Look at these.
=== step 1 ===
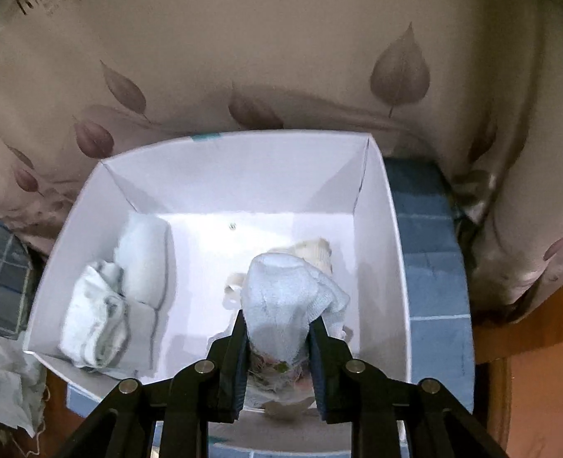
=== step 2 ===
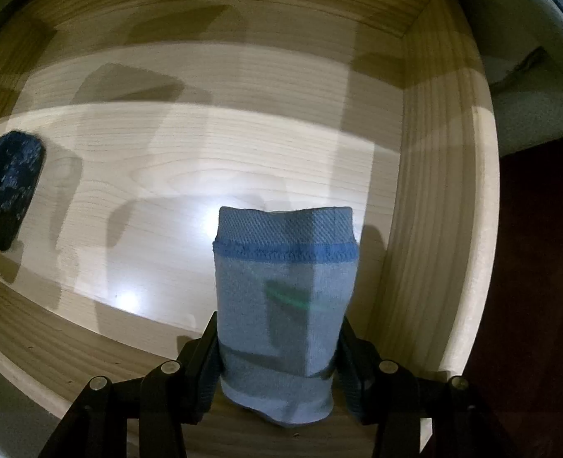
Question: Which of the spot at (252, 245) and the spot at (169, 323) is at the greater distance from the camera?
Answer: The spot at (169, 323), I'd say.

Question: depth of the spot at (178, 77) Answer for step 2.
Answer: Somewhere near 138 millimeters.

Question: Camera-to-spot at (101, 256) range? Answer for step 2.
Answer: Depth: 130 millimeters.

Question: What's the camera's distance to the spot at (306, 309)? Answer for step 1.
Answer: Estimated at 97 millimeters.

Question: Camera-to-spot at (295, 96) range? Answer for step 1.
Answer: Estimated at 226 millimeters.

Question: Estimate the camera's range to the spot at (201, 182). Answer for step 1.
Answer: The depth is 274 millimeters.

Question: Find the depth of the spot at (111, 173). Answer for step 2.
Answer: Estimated at 133 millimeters.

